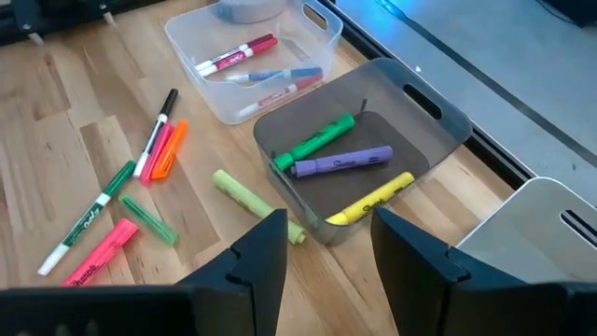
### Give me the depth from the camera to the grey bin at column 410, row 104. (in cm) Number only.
36.8

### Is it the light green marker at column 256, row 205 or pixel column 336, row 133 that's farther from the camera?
pixel column 336, row 133

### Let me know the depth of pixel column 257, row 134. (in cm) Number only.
29.4

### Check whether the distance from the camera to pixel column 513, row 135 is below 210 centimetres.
yes

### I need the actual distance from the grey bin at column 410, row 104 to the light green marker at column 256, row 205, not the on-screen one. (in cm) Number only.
22.1

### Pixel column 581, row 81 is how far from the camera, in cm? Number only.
184.5

